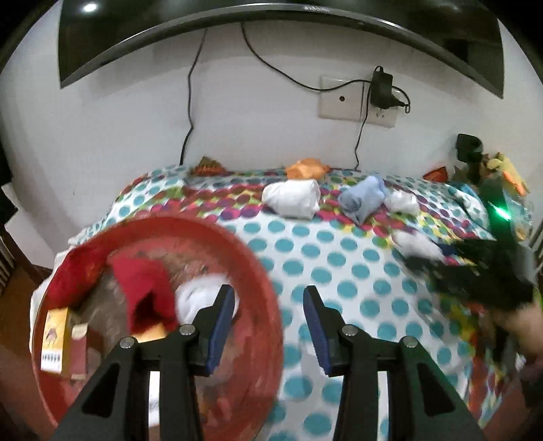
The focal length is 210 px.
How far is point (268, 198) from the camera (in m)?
0.300
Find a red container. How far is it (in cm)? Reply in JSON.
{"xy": [251, 389], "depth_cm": 14.2}
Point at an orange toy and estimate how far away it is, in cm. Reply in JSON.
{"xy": [310, 167], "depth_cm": 34.6}
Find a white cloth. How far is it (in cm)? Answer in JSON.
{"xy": [293, 198], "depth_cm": 27.9}
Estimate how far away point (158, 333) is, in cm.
15.1
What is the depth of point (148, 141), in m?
0.377
